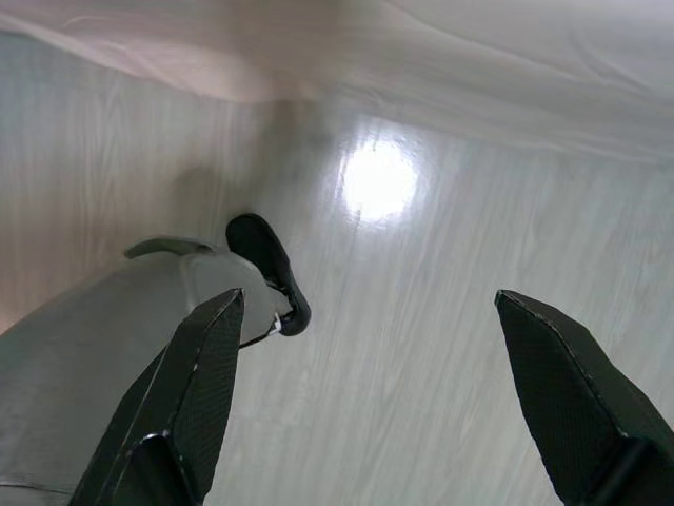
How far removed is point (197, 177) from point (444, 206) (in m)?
0.341

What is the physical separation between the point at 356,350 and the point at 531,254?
11.35 inches

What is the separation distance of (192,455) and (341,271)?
537 mm

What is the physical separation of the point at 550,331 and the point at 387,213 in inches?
19.95

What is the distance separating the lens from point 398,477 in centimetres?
68.8

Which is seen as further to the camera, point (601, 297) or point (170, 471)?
point (601, 297)

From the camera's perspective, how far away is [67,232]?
0.603m

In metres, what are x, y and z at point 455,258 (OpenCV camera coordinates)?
(0.167, 0.018, 0.605)

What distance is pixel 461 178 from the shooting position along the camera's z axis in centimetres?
57.7

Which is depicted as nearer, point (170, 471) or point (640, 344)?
point (170, 471)

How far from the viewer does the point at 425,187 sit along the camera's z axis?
1.905ft

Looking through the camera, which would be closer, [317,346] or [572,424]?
[572,424]

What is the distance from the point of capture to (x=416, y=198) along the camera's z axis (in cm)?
58.5

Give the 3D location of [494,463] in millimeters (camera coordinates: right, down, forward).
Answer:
(252, 349, 679)

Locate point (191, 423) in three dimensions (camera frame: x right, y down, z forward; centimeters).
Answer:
(-2.5, 3.1, 7.3)

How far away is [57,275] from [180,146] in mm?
272

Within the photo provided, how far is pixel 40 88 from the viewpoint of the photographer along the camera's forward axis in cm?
55.7

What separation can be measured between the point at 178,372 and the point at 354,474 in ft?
2.315

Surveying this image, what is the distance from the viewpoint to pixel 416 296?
24.32 inches

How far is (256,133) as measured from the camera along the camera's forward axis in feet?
1.844

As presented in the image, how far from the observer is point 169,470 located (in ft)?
0.227
